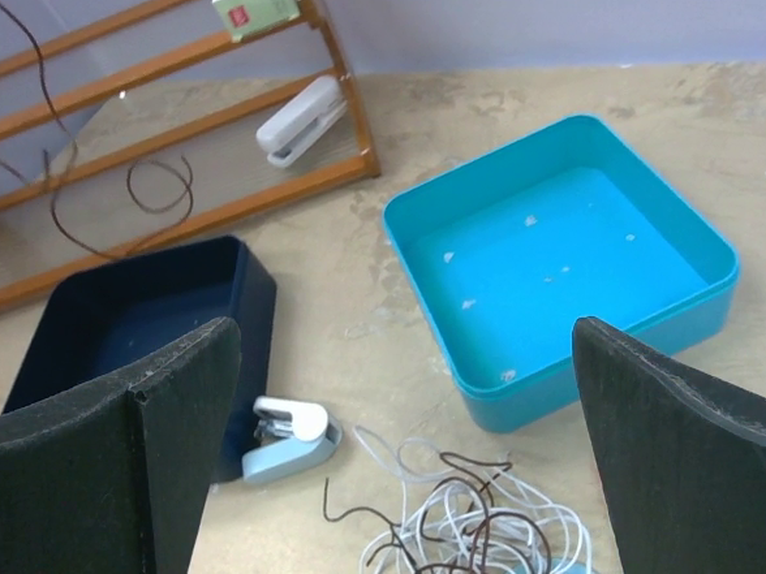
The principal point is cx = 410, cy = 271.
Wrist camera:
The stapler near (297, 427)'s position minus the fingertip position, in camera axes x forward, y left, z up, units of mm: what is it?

(225, 73, -89)

